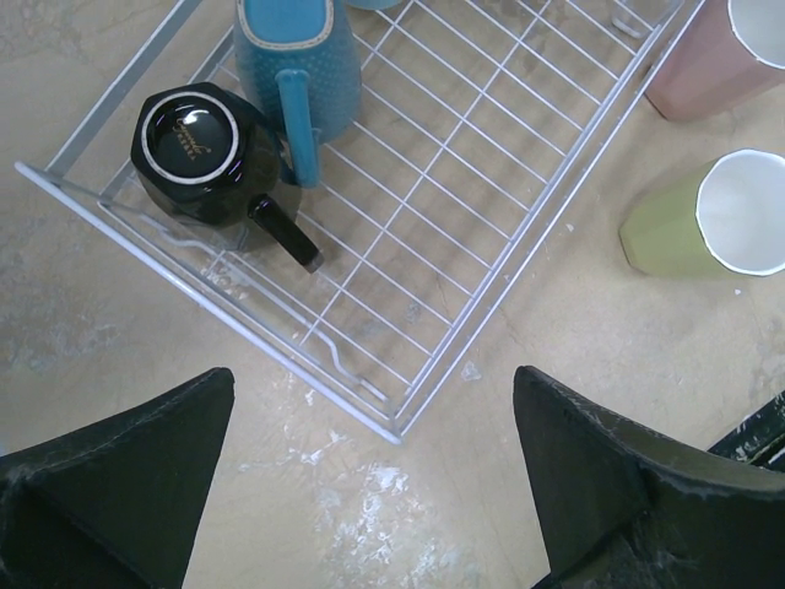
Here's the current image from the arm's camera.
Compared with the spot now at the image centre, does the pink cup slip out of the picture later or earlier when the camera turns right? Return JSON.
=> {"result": "later"}
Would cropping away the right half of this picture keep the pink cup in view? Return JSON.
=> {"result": "no"}
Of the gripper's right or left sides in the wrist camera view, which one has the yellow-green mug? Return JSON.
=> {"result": "right"}
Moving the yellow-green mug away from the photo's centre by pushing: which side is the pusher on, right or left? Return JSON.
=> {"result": "left"}
